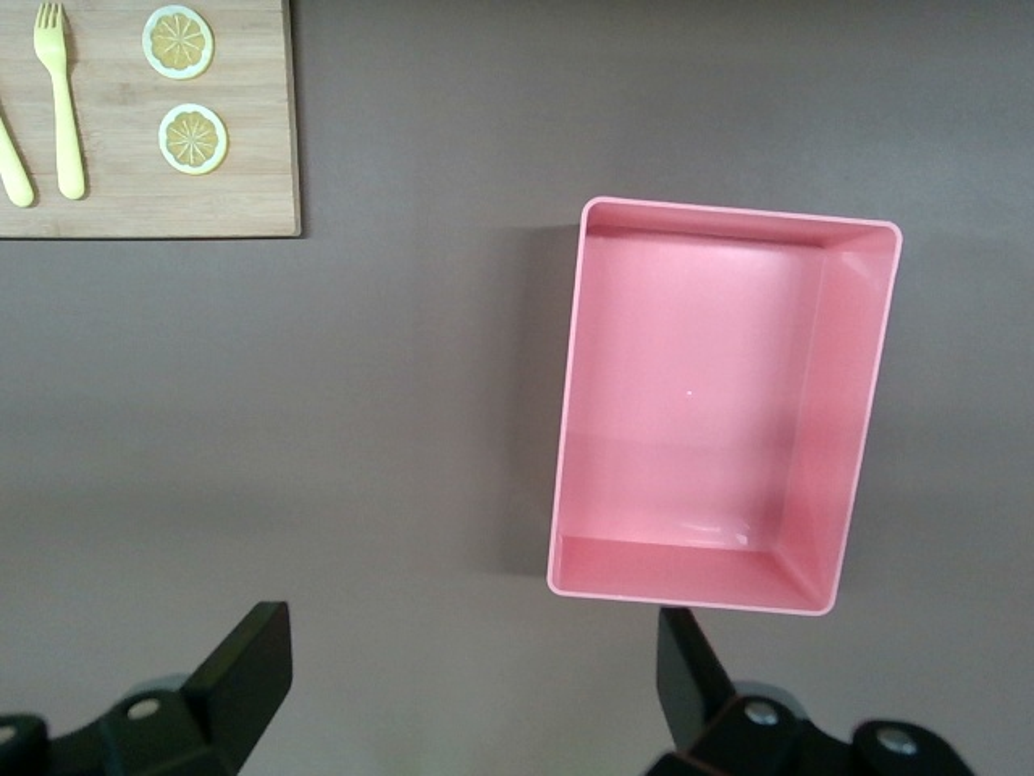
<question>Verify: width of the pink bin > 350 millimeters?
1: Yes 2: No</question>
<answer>2</answer>
